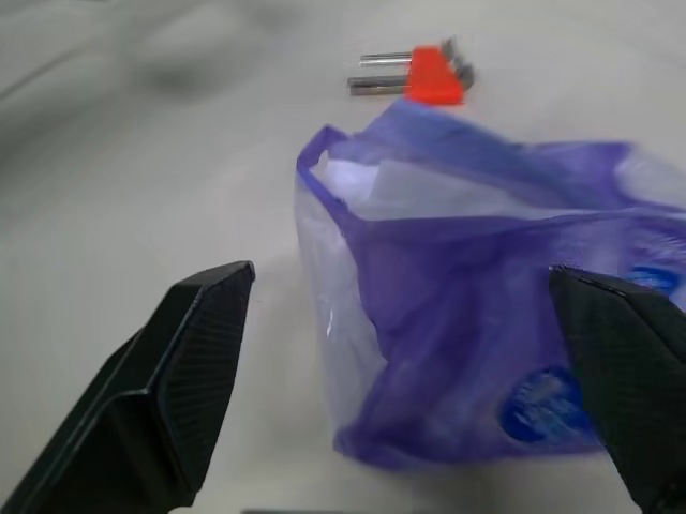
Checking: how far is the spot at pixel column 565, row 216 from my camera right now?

0.104m

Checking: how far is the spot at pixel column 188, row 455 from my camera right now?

0.066m

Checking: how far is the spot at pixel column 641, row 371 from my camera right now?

0.068m

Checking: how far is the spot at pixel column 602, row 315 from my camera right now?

0.079m

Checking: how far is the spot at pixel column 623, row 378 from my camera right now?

0.072m

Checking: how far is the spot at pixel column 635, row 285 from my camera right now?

0.079m

